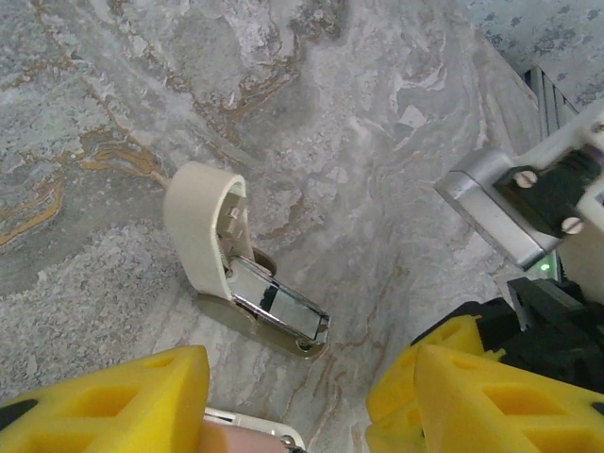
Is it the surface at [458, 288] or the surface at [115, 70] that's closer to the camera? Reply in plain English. That would be the surface at [115, 70].
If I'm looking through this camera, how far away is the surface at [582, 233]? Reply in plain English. I'd estimate 0.117 meters.
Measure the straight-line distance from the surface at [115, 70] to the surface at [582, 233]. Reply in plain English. I'd say 0.196 meters.
